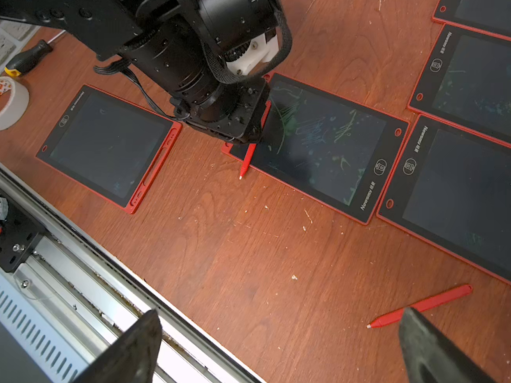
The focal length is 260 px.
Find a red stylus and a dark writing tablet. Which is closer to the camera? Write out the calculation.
Red stylus: at (433, 302), depth: about 28.0 cm
Dark writing tablet: at (329, 146), depth: about 34.8 cm
Comparison: 28.0 < 34.8
Answer: red stylus
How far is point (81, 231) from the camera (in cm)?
37.3
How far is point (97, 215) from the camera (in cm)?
37.3
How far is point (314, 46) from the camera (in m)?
0.397
